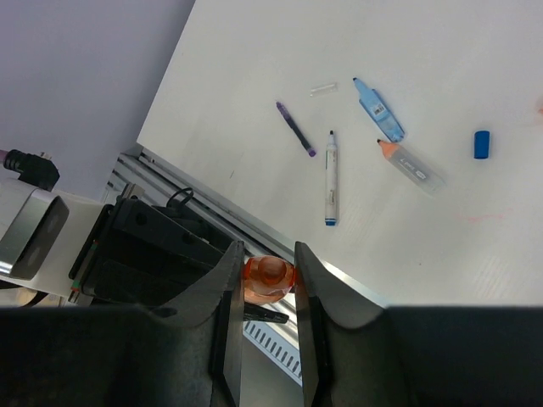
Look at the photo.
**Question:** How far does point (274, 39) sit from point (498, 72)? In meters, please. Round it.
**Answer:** 0.34

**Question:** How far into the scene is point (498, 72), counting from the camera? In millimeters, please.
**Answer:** 390

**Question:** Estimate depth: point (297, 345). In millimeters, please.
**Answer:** 474

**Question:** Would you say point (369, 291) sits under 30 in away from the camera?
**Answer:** Yes.

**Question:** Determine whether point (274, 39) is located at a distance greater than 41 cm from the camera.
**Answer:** Yes.

